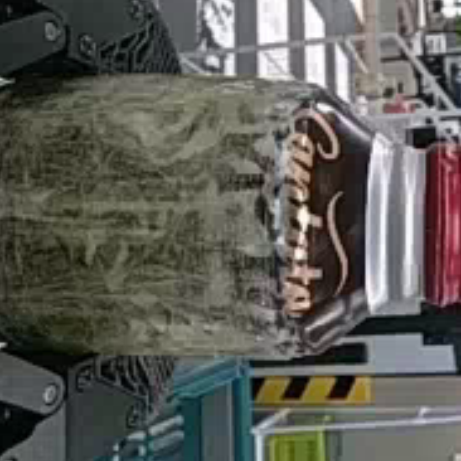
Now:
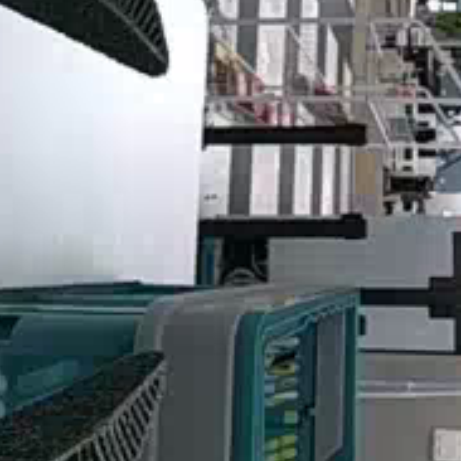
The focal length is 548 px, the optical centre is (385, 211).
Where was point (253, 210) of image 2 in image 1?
hidden
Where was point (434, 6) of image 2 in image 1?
[449, 12]
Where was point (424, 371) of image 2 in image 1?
[435, 395]
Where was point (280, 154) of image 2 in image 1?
hidden
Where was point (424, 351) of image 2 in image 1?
[439, 372]
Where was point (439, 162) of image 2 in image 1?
out of view
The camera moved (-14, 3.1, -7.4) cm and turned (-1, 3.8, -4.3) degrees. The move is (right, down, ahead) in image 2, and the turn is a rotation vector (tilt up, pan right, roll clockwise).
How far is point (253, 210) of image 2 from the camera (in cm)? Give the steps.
Match in image 1: hidden, so can't triangulate
Estimated depth ≈ 341.9 cm
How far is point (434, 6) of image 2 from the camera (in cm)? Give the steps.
Match in image 1: (449, 12)
Lens distortion: small
Corrected for the turn = (449, 12) rotated by (1, -3.8, 4.3) degrees = (428, 6)
Shift in x = 428 - 434 = -6 px, too small to triangulate
Estimated depth ≈ 582.5 cm
